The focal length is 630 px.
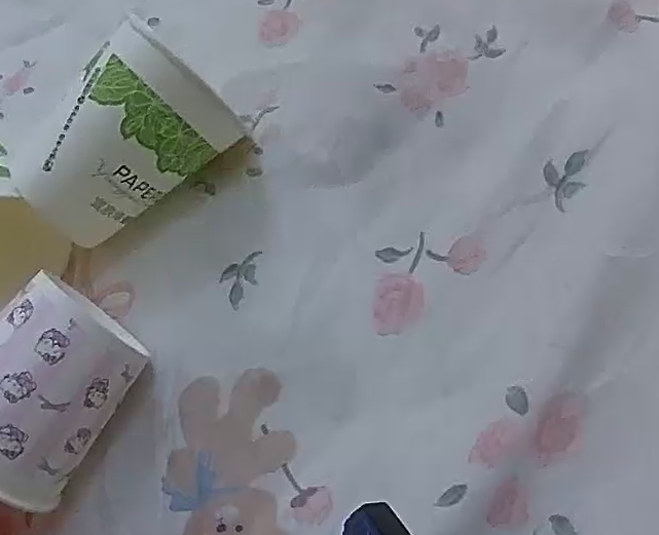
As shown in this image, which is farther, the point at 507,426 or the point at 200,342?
the point at 200,342

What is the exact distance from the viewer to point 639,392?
0.571 feet

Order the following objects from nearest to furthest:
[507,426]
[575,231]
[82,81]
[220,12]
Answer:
[507,426]
[575,231]
[82,81]
[220,12]

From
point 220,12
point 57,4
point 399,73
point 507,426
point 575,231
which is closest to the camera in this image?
point 507,426

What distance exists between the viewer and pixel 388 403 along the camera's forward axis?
20.5 centimetres

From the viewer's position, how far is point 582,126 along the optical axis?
21.3cm

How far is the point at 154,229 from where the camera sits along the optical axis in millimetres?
261

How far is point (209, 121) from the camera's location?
0.23 metres

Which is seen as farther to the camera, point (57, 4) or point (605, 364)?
point (57, 4)

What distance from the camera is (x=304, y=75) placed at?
26.6 centimetres

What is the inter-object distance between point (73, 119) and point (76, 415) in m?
0.11

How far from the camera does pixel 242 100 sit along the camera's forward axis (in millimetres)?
273

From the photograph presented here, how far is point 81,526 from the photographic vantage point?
0.719 ft

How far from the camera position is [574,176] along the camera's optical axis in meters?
0.21

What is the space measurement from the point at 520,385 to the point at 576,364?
0.063ft

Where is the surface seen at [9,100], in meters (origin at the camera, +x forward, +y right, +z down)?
(0.334, -0.183, -0.106)

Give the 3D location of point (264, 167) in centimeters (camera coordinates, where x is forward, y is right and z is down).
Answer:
(25.6, -2.5, -4.0)

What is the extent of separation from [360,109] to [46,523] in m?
0.21

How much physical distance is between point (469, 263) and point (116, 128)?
133mm

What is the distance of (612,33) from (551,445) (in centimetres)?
15.3

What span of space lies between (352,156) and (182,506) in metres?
0.14

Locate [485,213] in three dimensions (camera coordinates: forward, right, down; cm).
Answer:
(21.8, 5.6, -1.9)
